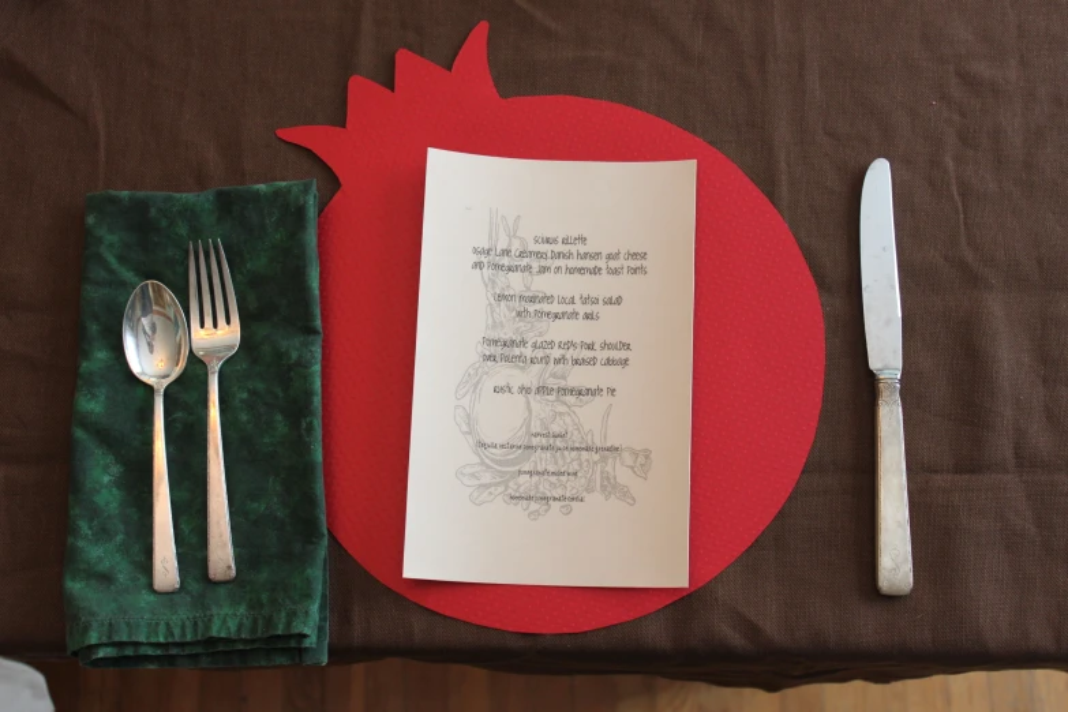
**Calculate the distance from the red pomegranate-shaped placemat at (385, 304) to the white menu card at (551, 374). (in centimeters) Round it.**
10 centimeters

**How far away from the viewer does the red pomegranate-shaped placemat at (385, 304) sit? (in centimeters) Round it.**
65 centimeters

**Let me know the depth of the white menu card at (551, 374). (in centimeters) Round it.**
64 centimeters

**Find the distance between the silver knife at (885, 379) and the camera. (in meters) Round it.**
0.64 meters

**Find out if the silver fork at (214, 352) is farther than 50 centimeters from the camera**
Yes

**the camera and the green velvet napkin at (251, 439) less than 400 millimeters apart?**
No

